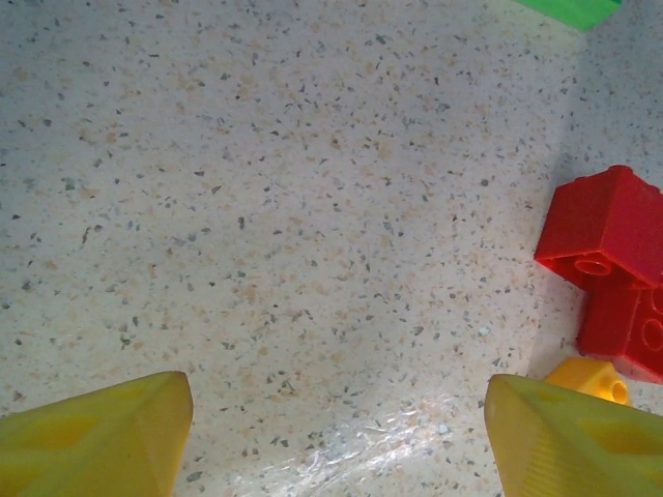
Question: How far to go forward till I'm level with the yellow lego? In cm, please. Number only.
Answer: 4.9

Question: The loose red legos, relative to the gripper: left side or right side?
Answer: right

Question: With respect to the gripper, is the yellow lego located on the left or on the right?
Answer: right

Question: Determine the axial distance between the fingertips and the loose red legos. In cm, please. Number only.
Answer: 7.2

